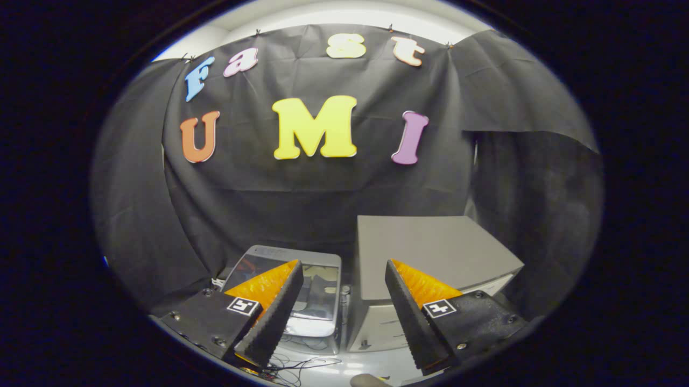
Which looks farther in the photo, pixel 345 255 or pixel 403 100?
pixel 345 255

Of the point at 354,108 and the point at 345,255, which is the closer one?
the point at 354,108

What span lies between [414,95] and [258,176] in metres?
0.84

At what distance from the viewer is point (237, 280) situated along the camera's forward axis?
0.40 m

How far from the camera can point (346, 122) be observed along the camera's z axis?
2.178 ft

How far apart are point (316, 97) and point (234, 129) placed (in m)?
0.42

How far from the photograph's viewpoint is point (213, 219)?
2.563ft

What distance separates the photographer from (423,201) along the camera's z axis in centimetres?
81.9

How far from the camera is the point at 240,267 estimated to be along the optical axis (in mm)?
445

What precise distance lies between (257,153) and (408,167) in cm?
69.8

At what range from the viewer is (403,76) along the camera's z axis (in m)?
0.59

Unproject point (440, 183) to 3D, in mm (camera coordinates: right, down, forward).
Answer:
(444, -64, 768)

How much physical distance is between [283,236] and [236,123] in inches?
27.85

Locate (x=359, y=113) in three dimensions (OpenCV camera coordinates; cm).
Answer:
(4.1, -39.5, 65.4)

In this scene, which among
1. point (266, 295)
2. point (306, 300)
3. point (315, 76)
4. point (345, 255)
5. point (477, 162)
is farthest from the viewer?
point (345, 255)

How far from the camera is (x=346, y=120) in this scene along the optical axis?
0.66m

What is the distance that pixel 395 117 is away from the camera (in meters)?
0.67
